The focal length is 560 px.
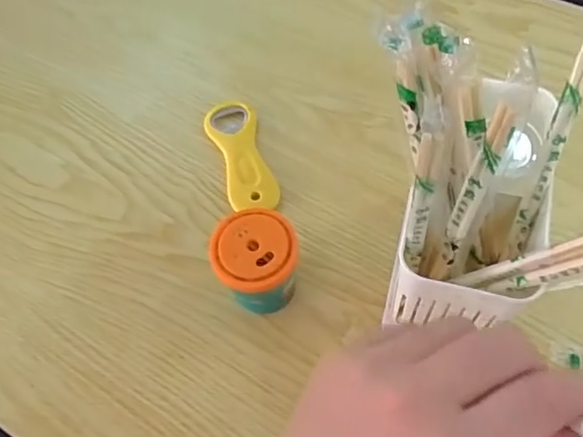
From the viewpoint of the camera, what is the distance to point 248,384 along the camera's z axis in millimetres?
397

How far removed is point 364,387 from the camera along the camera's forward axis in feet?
0.728

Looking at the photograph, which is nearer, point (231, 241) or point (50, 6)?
point (231, 241)

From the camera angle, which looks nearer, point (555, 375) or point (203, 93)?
point (555, 375)

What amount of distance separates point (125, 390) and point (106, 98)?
288 mm

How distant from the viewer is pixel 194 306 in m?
0.433

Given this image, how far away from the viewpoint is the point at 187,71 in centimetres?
55.4

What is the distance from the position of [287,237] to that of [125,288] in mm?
147

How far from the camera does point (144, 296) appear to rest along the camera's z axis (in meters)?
0.437

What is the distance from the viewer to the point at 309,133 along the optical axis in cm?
50.5

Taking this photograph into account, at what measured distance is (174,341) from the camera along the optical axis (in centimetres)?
42.0

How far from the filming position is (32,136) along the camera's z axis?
0.527 metres

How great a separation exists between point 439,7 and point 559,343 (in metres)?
0.346

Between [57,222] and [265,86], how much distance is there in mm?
227

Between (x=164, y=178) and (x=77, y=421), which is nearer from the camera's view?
(x=77, y=421)

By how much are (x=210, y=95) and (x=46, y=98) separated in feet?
0.546

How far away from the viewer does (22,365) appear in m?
0.418

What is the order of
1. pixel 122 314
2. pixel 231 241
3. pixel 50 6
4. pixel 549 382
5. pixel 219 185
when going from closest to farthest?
1. pixel 549 382
2. pixel 231 241
3. pixel 122 314
4. pixel 219 185
5. pixel 50 6

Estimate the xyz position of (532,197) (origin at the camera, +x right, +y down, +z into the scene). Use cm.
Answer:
(13.9, -1.2, 32.9)

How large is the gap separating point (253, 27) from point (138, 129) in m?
0.165

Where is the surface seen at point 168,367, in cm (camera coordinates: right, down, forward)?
(-9.0, 10.9, 41.0)

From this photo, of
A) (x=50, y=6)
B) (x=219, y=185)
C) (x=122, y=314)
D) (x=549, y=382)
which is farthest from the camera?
(x=50, y=6)

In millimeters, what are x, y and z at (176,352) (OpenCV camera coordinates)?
(-86, 99, 415)
